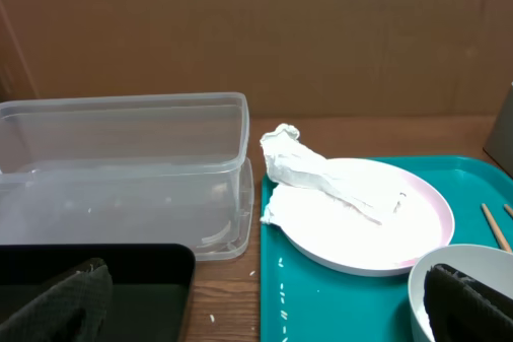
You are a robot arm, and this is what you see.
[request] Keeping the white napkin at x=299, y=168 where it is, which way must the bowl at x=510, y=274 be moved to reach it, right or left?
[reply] left
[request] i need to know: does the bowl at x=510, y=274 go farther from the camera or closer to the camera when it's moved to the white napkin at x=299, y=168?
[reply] farther
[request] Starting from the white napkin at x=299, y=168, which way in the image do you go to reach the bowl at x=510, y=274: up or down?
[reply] down
